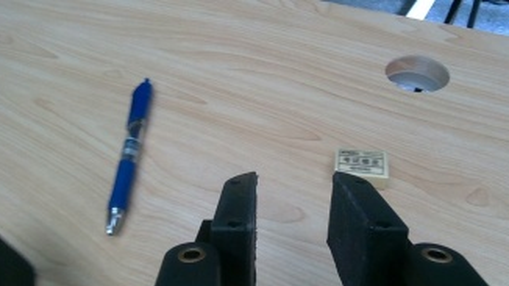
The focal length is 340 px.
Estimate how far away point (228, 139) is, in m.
0.25
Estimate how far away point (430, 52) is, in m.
0.29
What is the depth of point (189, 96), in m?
0.28
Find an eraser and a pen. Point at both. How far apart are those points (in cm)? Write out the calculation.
Eraser: pixel (361, 163), depth: about 20.9 cm
Pen: pixel (127, 153), depth: about 23.1 cm
Difference across the image: about 15.3 cm
Depth difference = 23.1 - 20.9 = 2.2 cm
Straight-line distance = sqrt(difference across the image^2 + depth difference^2) = sqrt(15.3^2 + 2.2^2) = 15.5 cm
